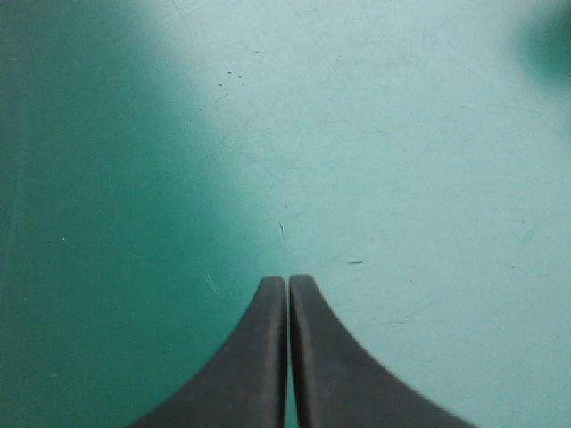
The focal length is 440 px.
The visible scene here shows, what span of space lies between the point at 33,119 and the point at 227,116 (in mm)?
160

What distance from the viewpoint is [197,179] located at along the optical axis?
0.30 metres

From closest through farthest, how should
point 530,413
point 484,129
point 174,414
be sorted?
point 174,414
point 530,413
point 484,129

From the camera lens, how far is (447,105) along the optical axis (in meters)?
0.30

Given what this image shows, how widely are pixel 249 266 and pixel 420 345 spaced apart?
0.10 m

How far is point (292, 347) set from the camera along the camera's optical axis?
4.00 inches

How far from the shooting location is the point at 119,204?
0.30 meters

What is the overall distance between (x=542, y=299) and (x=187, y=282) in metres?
0.20

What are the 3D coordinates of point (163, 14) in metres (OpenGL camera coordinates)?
(-0.106, 0.159, -0.399)

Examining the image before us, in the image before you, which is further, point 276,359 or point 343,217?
point 343,217

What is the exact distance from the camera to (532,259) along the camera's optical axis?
0.797 feet

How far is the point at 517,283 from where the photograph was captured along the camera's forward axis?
23.8 cm

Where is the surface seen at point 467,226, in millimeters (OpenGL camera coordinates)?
(108, -20, -258)

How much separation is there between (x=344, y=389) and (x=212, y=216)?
0.23 meters

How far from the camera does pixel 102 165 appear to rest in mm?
322

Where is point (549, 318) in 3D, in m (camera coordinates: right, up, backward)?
(0.136, -0.064, -0.226)

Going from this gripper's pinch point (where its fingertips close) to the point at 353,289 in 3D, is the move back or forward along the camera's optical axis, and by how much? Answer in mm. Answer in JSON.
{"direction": "forward", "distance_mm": 130}

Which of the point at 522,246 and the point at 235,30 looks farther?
the point at 235,30

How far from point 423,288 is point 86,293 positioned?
200 mm

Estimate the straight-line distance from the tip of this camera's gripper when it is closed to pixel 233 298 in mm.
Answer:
144

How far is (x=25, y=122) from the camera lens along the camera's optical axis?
13.97 inches

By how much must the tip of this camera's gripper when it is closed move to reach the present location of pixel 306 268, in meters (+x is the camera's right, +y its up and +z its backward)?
(0.013, -0.014, -0.140)

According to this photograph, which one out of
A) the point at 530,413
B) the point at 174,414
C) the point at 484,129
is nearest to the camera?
the point at 174,414

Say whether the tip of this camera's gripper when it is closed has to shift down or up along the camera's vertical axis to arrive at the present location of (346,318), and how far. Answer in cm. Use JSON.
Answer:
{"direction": "down", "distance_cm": 3.8}

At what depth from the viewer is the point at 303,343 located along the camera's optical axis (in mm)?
83

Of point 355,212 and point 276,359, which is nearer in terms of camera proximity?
point 276,359

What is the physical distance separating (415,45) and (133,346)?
283 millimetres
